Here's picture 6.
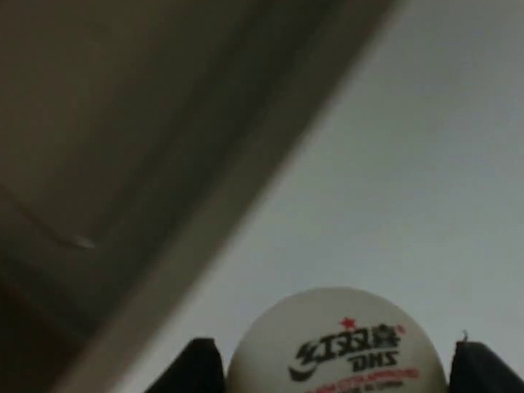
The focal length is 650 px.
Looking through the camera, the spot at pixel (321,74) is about 19.1 cm away.
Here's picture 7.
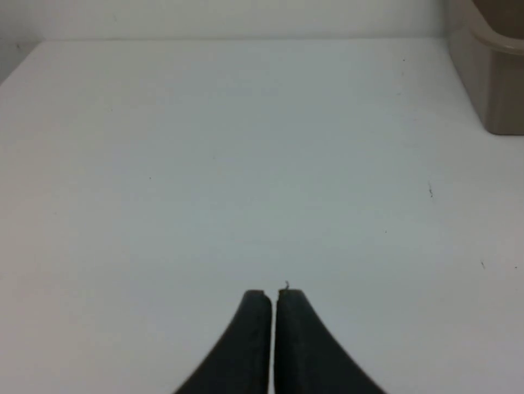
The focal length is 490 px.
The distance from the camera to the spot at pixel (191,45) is 54.1 cm.
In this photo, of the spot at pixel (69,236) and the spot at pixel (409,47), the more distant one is the spot at pixel (409,47).
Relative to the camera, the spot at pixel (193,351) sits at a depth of 25.7 cm.
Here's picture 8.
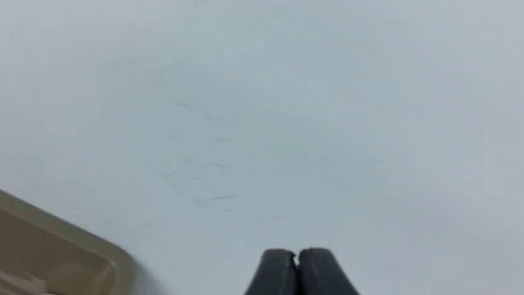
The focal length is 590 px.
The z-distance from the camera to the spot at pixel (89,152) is 39.1 cm.
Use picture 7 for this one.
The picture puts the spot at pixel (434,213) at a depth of 32.9 cm.
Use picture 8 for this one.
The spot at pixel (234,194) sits 37.7 cm from the camera.
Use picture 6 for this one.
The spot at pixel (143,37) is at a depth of 29.5 cm.
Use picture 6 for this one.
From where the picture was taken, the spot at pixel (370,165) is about 27.9 cm away.
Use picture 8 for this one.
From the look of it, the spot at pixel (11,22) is 31.2 cm from the camera.
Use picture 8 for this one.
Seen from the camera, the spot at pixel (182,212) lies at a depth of 41.4 cm.
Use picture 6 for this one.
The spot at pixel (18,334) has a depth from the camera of 28.0 cm.
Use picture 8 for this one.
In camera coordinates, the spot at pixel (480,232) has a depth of 34.3 cm.
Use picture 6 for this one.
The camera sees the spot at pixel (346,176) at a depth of 28.0 cm.
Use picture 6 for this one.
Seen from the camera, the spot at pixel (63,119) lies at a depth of 29.8 cm.
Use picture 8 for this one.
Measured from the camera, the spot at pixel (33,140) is 39.7 cm away.
